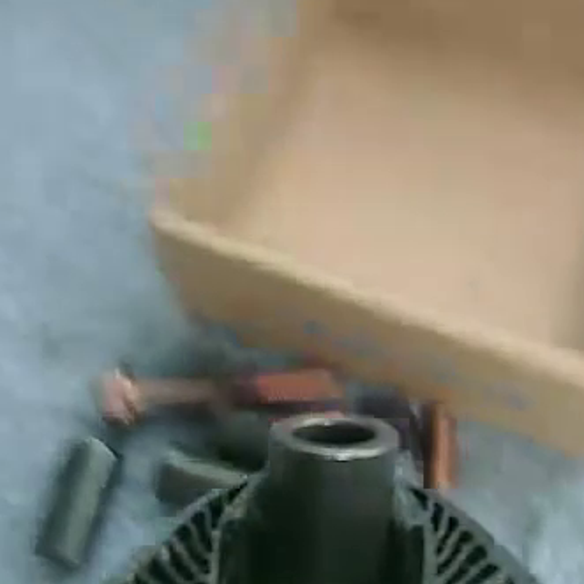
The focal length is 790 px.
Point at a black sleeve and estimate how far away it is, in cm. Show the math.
Pixel: (329, 542)
Endpoints: (262, 547), (389, 550)
Span in pixels = √((389 - 262)² + (550 - 547)²) = 127 px
True span ≈ 1.8 cm
Depth = focal length · true span / span in pixels = 790 · 1.8 / 127 = 11.2 cm
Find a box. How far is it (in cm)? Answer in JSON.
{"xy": [408, 337], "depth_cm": 23.1}
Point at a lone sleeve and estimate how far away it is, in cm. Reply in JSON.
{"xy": [78, 496], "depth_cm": 23.0}
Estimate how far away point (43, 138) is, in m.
0.298
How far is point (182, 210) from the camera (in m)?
0.244
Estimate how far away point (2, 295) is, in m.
0.271
